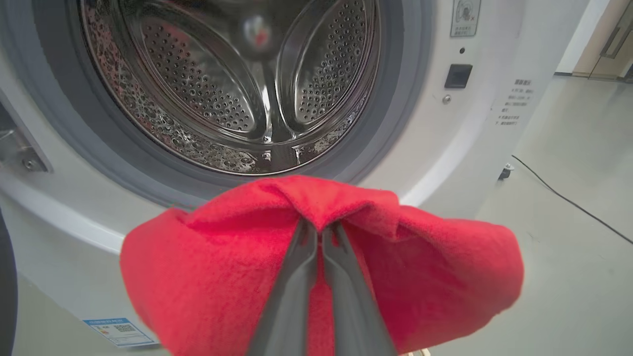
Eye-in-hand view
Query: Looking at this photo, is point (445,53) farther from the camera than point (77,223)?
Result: no
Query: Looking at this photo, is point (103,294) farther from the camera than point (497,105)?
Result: yes
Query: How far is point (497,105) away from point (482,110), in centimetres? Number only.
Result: 1.2
